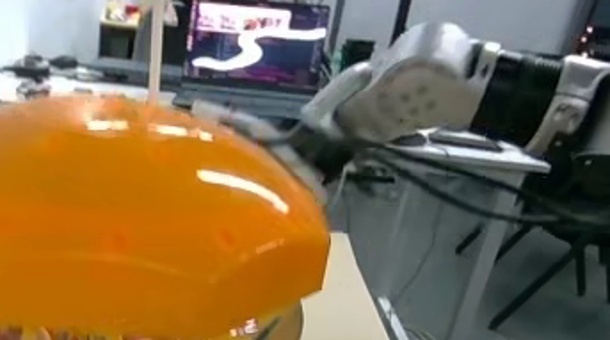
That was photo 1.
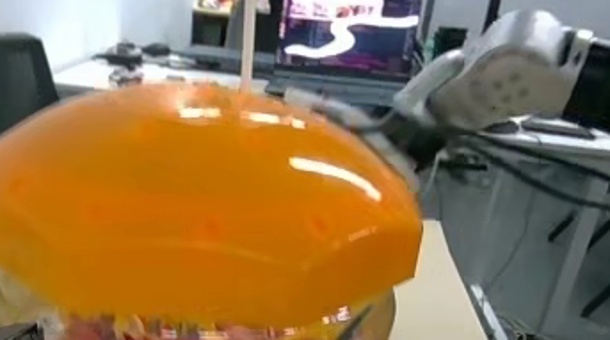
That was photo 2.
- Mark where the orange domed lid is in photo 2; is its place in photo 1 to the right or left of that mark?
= left
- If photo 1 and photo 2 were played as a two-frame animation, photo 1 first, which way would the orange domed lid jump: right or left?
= right
